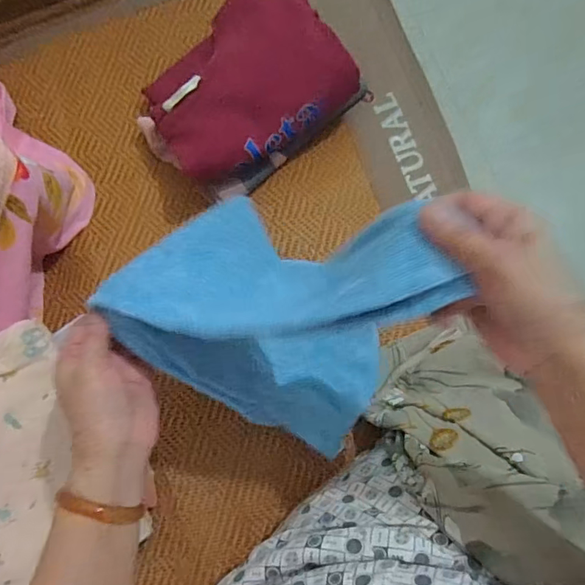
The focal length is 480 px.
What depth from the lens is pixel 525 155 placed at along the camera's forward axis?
4.011ft

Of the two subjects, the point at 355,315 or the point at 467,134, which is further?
the point at 467,134

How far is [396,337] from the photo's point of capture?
0.537 metres

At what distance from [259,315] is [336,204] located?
0.793 feet

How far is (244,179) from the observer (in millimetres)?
567

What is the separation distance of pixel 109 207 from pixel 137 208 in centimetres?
3.5

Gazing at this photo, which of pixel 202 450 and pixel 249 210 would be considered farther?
pixel 202 450

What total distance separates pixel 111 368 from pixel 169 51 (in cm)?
48.3

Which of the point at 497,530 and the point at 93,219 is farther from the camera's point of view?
the point at 93,219

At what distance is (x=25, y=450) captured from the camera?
0.484 meters

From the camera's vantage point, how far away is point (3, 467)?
0.473 m

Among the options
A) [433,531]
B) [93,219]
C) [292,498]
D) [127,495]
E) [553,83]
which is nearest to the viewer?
[127,495]

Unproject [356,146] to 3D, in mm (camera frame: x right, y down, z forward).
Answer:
(79, -179, 591)

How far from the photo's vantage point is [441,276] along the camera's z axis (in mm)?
271

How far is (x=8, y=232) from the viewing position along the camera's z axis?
477 mm

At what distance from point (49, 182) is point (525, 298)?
475mm

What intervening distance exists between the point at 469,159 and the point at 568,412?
112.6 cm

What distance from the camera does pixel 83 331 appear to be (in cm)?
36.8

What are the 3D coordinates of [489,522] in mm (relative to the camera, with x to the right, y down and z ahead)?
(157, 183, 372)

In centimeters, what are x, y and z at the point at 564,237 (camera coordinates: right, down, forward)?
(68.5, -13.8, 120.0)

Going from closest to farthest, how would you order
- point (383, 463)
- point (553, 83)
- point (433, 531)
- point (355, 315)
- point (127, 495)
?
point (355, 315) → point (127, 495) → point (433, 531) → point (383, 463) → point (553, 83)

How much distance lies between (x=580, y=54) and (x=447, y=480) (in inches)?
46.93

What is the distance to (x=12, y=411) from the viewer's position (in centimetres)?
47.9
